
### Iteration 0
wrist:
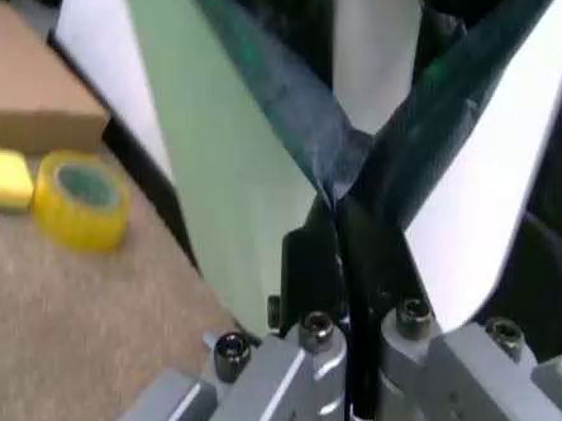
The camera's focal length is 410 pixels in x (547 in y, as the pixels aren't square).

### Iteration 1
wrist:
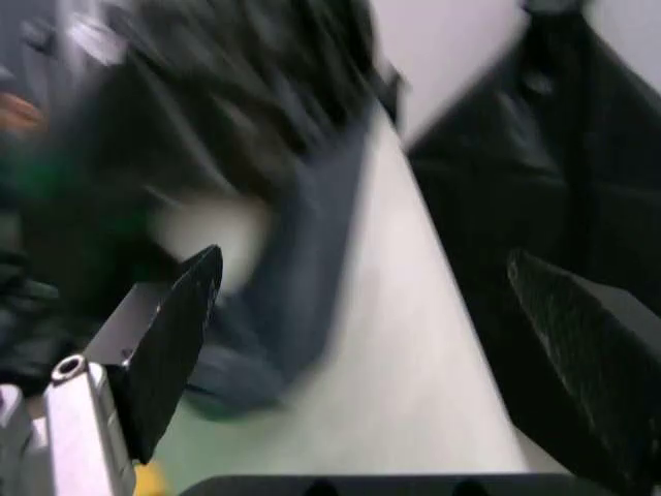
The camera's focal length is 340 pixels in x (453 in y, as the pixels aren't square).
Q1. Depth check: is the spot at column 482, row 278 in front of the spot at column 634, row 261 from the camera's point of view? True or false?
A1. False.

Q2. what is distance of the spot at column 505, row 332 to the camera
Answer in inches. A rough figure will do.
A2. 16 inches.

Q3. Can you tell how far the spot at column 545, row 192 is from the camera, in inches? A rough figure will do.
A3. 14 inches.

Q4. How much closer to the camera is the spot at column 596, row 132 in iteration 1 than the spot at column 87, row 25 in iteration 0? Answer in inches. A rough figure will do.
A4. 16 inches.

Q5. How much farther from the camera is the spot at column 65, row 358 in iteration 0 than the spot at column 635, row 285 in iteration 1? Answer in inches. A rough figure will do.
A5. 4 inches.

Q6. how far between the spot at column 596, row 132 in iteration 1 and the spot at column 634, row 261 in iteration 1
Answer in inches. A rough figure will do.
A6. 4 inches.

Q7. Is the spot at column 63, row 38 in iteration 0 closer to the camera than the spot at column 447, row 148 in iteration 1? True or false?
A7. False.

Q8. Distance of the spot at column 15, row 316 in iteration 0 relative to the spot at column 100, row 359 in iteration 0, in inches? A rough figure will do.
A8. 3 inches.

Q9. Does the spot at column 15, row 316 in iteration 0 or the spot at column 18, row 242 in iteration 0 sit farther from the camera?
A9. The spot at column 18, row 242 in iteration 0.

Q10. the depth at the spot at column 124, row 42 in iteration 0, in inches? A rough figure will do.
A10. 27 inches.

